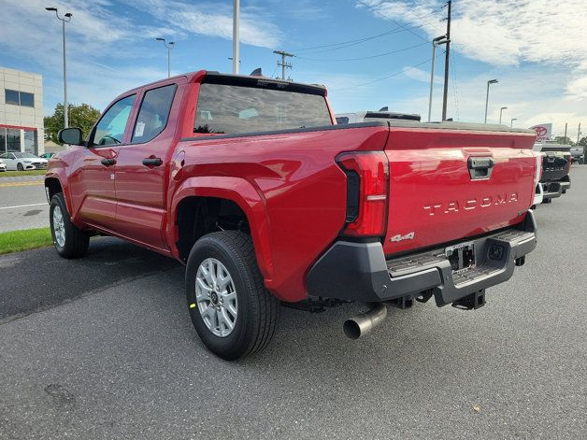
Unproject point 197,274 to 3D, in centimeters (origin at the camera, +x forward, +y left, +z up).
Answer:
(330, 68, -39)

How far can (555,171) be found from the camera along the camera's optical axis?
29.4 feet

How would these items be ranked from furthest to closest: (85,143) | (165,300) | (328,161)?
(85,143), (165,300), (328,161)

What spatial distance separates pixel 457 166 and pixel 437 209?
0.95 ft

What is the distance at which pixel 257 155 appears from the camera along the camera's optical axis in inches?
109

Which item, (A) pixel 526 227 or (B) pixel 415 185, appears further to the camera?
(A) pixel 526 227

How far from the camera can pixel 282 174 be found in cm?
261

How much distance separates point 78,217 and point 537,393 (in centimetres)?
487

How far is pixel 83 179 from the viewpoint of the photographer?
17.0 ft

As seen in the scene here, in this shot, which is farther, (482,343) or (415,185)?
(482,343)

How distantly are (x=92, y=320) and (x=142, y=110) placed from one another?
6.42ft

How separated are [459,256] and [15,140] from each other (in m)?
47.2

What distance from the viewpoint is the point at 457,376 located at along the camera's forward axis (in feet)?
9.55

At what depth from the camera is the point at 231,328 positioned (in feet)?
9.92

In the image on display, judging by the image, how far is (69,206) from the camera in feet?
18.1

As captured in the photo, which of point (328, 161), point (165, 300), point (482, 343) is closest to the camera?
point (328, 161)

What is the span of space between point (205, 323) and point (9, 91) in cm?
4751

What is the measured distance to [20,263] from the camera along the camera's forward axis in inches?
221

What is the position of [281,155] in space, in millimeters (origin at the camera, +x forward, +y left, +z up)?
(2612, 66, 363)

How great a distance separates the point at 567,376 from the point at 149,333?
9.50 feet

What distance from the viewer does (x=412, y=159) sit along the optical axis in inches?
96.1

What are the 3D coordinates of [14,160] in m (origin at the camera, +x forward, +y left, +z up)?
(31.54, 18.98, 4.07)

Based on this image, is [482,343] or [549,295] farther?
[549,295]
